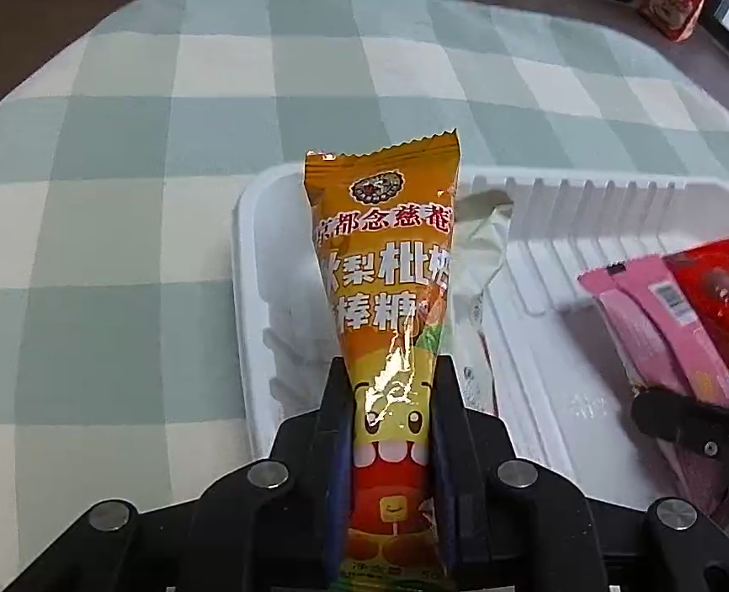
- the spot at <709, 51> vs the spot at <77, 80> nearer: the spot at <77, 80>
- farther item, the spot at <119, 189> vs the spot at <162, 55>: the spot at <162, 55>
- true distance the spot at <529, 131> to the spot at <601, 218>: 8.1 centimeters
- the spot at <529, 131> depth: 27.8 centimeters
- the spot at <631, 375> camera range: 18.0 centimeters
